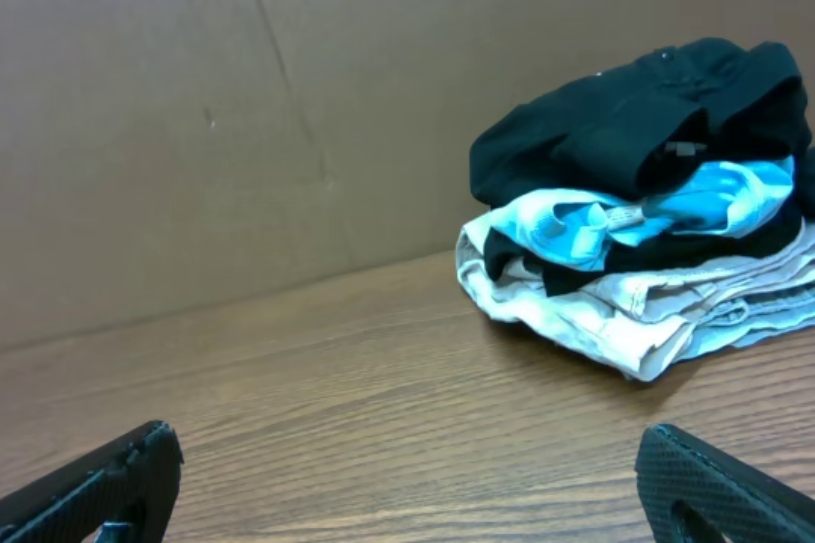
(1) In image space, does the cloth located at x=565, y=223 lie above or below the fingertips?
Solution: The cloth located at x=565, y=223 appears above the fingertips in the image.
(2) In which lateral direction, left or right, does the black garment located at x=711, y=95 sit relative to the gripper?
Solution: It's right for the black garment located at x=711, y=95.
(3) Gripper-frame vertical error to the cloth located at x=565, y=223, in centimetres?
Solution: The gripper should go 3.7 cm down.
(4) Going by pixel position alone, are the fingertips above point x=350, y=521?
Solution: Yes.
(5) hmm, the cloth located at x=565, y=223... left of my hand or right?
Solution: Right!
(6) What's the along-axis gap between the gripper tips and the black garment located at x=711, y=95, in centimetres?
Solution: Still 28.8 cm.
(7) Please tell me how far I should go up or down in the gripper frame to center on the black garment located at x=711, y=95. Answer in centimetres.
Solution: Go 4.1 cm up.
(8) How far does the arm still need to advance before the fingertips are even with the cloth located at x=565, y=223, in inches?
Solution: About 9.4 in along the axis.
